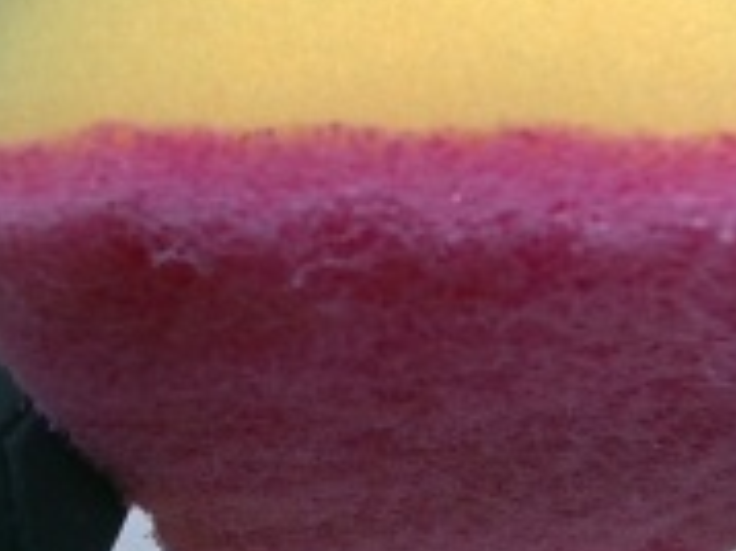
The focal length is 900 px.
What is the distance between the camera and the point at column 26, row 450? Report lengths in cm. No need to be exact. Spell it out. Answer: seven centimetres
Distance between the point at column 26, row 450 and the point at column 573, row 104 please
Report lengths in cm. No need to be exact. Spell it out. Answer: five centimetres
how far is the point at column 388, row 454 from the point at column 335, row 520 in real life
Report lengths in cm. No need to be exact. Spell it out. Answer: two centimetres
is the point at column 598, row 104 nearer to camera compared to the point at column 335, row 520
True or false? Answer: true
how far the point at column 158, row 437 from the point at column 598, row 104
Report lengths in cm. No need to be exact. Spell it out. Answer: four centimetres
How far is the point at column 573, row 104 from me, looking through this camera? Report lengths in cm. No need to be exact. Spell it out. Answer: four centimetres
